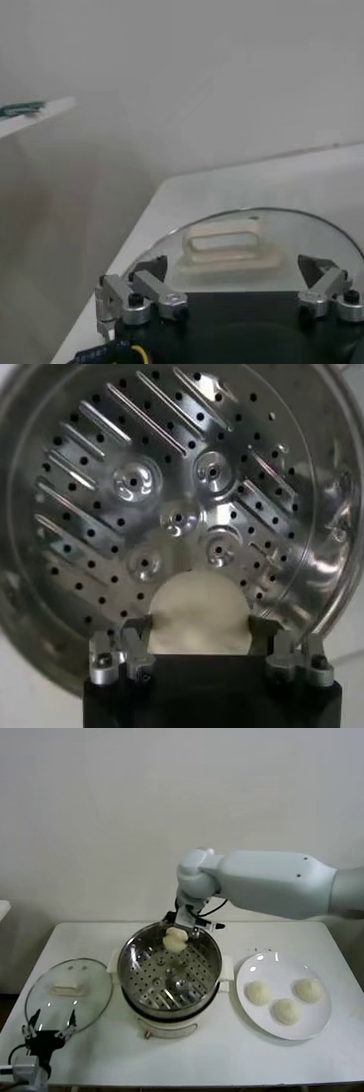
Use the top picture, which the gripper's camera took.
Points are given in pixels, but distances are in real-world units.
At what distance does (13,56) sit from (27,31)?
6.1cm

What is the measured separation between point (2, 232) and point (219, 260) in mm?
765

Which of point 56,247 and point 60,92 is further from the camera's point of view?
point 56,247

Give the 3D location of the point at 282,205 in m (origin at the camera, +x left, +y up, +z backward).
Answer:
(-0.149, -0.034, -0.471)

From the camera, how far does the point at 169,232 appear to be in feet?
1.622

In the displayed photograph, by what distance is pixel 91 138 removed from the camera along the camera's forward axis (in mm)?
730

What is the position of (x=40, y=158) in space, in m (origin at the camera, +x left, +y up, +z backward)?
(0.322, 0.053, -0.780)

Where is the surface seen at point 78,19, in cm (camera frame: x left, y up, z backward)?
(19.1, 30.4, -63.3)

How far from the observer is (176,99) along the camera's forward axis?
0.650 m

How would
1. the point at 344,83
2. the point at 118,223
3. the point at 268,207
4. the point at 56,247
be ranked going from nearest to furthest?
1. the point at 268,207
2. the point at 344,83
3. the point at 118,223
4. the point at 56,247

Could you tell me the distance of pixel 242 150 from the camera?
662mm

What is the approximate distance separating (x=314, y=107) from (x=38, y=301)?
0.915 metres

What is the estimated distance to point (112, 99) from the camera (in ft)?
2.236

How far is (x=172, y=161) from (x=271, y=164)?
0.212 meters

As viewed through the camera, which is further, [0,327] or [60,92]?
[0,327]

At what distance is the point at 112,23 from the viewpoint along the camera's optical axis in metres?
0.621

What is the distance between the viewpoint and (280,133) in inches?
24.75

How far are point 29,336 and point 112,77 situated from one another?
869mm

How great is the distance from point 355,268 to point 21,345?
3.729ft

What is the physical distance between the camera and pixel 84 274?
2.963ft

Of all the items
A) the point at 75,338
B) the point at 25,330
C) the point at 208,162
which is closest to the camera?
the point at 75,338

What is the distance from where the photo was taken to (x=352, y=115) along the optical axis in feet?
1.905

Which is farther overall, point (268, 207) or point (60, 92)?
point (60, 92)
